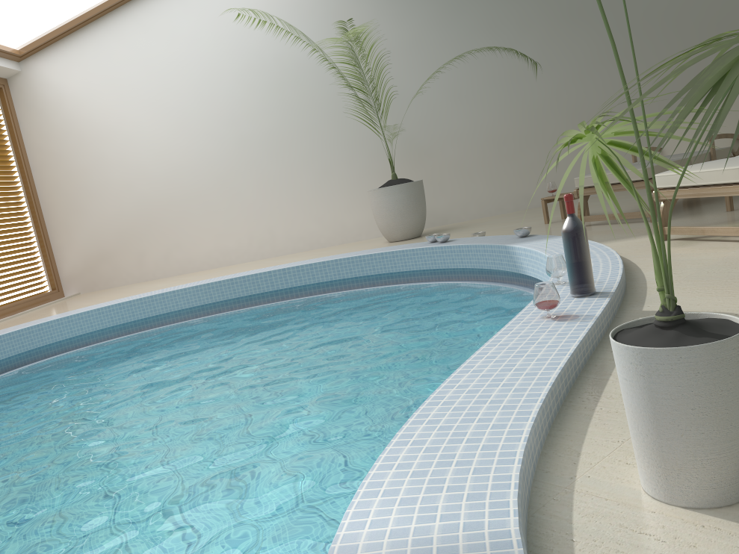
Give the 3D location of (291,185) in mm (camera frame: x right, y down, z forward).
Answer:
(-1038, -1211, 8770)

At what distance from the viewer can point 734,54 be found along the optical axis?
0.92 m

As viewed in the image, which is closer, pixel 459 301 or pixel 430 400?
pixel 430 400

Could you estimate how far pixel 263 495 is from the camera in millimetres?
2285

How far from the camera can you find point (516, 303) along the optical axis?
176 inches

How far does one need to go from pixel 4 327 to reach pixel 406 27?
581 centimetres

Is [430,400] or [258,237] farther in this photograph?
[258,237]

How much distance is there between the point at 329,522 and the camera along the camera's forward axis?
201 cm

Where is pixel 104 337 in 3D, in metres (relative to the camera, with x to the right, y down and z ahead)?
(-2.54, 0.58, 6.33)

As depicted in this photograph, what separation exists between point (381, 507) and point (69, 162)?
8.86m

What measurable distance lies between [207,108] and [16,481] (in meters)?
6.60

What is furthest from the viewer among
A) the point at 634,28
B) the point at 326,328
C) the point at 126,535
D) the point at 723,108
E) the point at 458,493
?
the point at 634,28

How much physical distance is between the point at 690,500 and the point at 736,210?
14.3ft

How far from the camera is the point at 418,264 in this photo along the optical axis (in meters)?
5.97

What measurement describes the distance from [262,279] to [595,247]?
350 cm

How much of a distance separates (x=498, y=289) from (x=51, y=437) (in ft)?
10.5

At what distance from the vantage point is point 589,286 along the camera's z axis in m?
2.78

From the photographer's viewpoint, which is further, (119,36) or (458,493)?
(119,36)

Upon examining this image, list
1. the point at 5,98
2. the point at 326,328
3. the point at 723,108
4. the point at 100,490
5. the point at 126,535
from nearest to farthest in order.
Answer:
the point at 723,108 < the point at 126,535 < the point at 100,490 < the point at 326,328 < the point at 5,98

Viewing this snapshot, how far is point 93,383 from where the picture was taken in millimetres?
4584

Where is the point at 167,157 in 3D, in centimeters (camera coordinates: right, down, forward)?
(-269, -160, 883)

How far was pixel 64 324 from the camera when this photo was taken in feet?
19.8

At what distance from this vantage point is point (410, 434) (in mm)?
1682
